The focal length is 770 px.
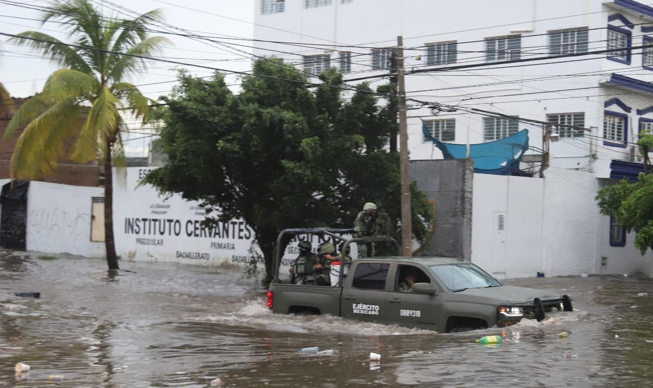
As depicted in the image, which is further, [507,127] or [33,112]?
[507,127]

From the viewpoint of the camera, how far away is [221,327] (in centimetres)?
1350

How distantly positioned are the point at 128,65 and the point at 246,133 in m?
8.65

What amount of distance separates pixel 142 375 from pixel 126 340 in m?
3.28

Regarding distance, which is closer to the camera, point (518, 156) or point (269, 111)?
point (269, 111)

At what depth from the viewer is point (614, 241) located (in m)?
28.6

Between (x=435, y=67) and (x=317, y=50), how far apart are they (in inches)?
310

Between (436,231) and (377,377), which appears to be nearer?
(377,377)

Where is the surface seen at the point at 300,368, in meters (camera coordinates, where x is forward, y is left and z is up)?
(9.08, 0.30, -2.05)

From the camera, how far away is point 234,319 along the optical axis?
563 inches

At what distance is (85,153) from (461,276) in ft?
51.7

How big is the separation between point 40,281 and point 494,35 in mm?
21112

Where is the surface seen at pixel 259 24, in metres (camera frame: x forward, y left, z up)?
(42.93, 3.69, 9.36)

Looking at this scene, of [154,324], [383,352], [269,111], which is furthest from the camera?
[269,111]

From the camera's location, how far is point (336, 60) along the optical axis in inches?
1367

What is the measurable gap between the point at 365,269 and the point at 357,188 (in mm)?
7589

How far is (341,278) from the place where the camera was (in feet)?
40.4

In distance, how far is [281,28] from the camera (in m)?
42.2

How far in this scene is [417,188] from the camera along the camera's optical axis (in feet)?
66.8

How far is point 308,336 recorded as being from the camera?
38.8 feet

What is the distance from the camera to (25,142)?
2477cm

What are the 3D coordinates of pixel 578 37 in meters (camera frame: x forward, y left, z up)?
(30.78, -10.03, 6.24)

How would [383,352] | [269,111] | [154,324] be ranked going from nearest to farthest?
[383,352] < [154,324] < [269,111]
